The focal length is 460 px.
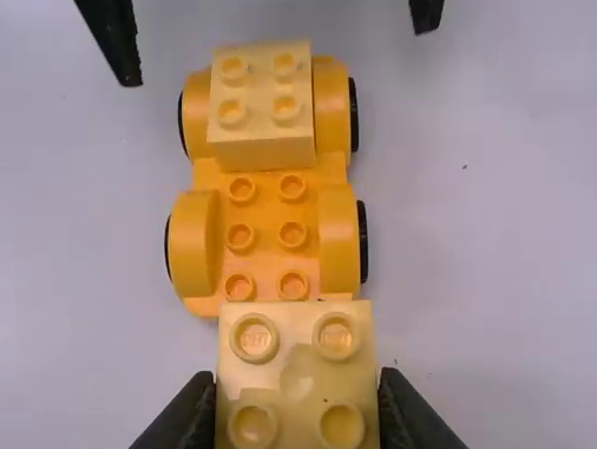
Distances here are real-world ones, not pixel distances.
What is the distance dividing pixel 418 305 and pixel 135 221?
0.105m

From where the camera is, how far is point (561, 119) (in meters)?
0.174

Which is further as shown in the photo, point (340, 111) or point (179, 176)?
point (179, 176)

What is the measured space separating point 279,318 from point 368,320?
0.018m

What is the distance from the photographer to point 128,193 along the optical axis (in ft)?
0.578

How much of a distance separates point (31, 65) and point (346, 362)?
19.9cm

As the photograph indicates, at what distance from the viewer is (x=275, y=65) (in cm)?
14.4

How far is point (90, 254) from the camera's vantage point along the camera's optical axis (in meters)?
0.167

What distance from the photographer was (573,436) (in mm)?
133

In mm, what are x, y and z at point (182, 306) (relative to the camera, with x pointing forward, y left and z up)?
(157, 40, -28)

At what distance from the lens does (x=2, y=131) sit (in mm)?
192

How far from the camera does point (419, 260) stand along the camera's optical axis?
0.157 m

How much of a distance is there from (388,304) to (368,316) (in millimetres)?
61

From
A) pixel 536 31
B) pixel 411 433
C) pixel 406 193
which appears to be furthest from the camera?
pixel 536 31

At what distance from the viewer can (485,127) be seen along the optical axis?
175 mm

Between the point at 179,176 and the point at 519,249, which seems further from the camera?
the point at 179,176

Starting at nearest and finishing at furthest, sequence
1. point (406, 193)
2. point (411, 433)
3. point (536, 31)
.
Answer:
1. point (411, 433)
2. point (406, 193)
3. point (536, 31)

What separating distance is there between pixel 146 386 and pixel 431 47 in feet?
0.554

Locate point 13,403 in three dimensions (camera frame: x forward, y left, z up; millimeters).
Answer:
(149, 93, -58)

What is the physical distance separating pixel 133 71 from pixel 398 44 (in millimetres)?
109

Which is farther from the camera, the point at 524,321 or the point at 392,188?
the point at 392,188

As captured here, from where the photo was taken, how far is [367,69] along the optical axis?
0.624 ft

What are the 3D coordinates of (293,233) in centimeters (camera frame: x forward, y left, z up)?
(14.1, 0.2, -0.3)
